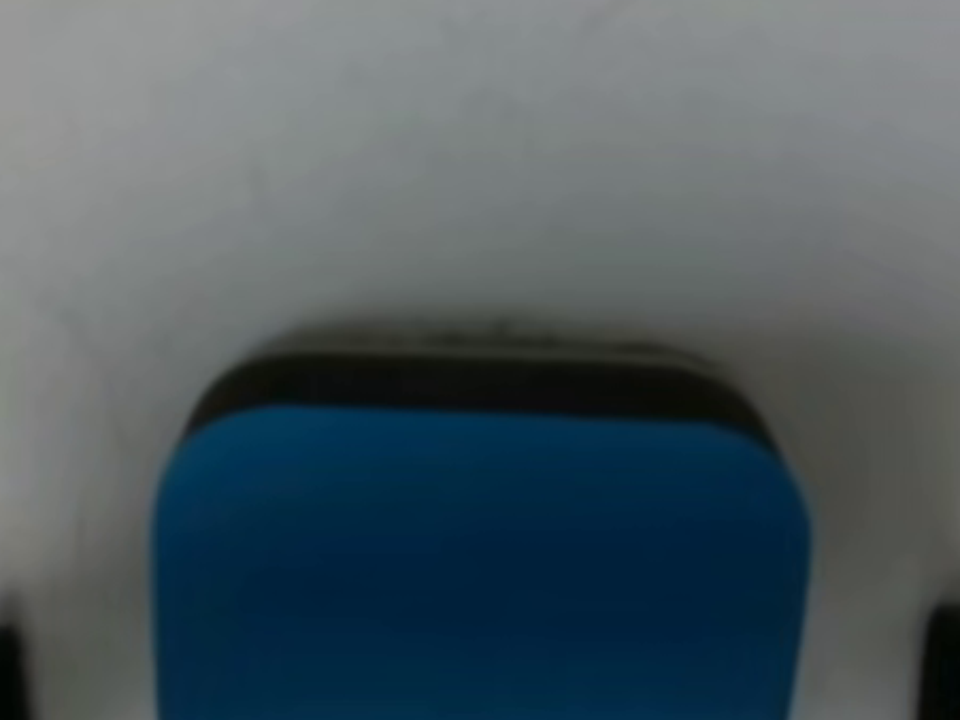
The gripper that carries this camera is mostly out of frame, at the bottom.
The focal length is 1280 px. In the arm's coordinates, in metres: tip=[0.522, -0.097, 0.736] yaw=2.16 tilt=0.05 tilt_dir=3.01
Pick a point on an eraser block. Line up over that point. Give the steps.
Eraser block: pixel (484, 629)
Spot straight below the gripper: (478, 688)
Offset right in the image: about 0.000 m
Offset up in the image: about 0.016 m
Image right, in the arm's axes = (cos(yaw), sin(yaw)) = (cos(2.16), sin(2.16)) = (-0.556, 0.831)
Image up, in the arm's axes = (-sin(yaw), cos(yaw)) = (-0.831, -0.556)
Move = offset right * image right + offset up * image up = 0.000 * (-0.556, 0.831) + 0.016 * (-0.831, -0.556) = (-0.013, -0.009) m
Goal = tip + move = (0.522, -0.097) + (-0.013, -0.009) = (0.509, -0.106) m
Distance to move = sqrt((-0.013)^2 + (-0.009)^2) = 0.016 m
Lined up before the move (within 0.02 m)? 0.016 < 0.02, so yes
